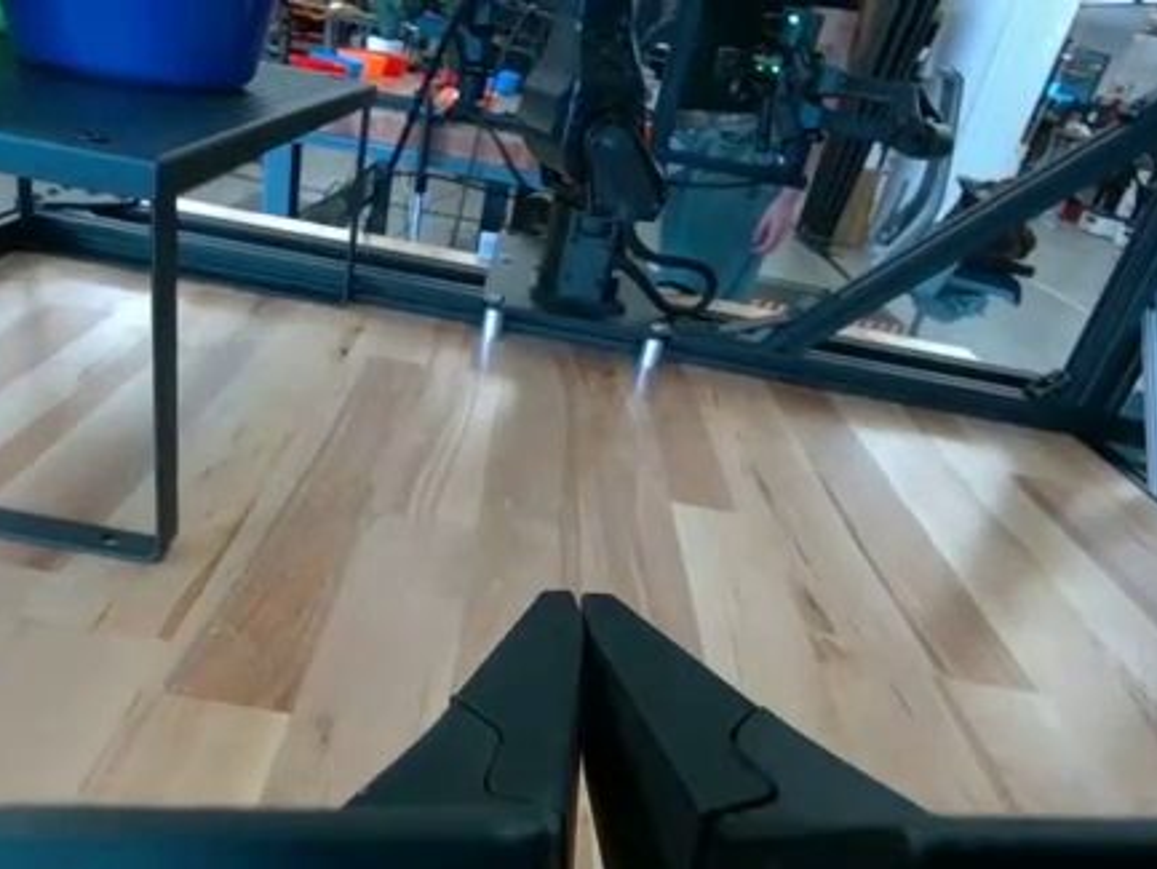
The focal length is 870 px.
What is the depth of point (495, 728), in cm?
6.9
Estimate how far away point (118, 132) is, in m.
0.263
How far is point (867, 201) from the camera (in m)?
4.553
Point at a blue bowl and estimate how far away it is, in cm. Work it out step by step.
Pixel: (169, 54)
Opposite edges: (14, 45), (263, 45)
Size in the image = 263 - 14 = 249 px
Actual size ≈ 9.7 cm
Distance = focal length × actual size / size in the image = 870 × 9.7 / 249 = 33.9 cm
